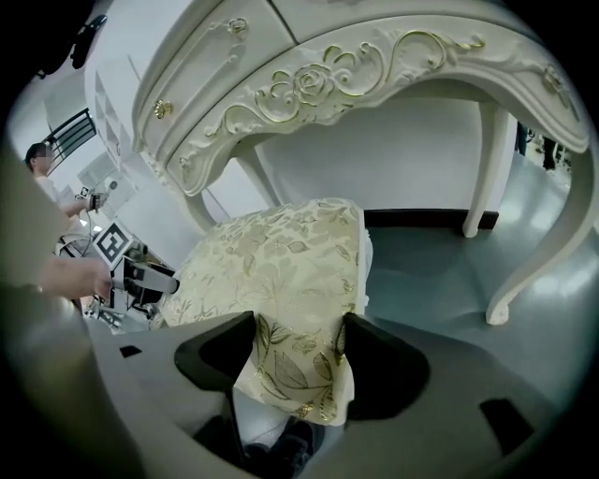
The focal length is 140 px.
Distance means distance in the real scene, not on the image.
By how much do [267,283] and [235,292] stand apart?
0.106ft

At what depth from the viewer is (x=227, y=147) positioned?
0.610 feet

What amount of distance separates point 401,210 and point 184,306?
2.556 ft

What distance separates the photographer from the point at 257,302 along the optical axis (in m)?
0.103

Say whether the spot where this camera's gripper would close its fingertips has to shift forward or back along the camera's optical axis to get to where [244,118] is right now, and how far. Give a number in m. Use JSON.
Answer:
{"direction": "forward", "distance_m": 0.027}

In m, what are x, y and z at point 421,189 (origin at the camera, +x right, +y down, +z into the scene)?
(0.512, -0.226, 0.449)

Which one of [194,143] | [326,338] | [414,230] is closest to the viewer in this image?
[326,338]

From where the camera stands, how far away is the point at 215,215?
1026mm

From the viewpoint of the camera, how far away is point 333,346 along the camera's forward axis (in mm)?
74

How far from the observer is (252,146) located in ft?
1.675

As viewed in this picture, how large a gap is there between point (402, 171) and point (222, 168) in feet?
1.997

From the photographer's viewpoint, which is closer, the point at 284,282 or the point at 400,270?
the point at 284,282

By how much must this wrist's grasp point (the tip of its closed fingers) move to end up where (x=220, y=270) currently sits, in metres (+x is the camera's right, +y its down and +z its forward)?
(-0.072, -0.026, 0.026)

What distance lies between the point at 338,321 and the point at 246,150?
66.0 cm

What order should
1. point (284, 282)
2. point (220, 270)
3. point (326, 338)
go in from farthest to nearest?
1. point (220, 270)
2. point (284, 282)
3. point (326, 338)

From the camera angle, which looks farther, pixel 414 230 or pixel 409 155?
pixel 414 230

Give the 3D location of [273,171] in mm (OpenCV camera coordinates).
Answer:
(-120, -369, 665)

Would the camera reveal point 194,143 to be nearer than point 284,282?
No

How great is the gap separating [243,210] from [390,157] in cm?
94.6

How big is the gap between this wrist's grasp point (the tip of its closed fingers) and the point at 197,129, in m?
0.272

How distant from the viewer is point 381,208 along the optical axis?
1.971 ft

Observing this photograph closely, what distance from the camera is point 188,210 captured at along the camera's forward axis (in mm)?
361

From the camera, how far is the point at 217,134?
156mm

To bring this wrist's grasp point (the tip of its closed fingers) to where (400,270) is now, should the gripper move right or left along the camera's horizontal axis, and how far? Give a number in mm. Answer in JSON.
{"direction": "right", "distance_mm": 414}

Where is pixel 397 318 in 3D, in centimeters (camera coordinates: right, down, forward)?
(33.2, 24.8, 38.0)

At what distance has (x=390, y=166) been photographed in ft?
1.463

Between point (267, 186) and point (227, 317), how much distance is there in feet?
2.225
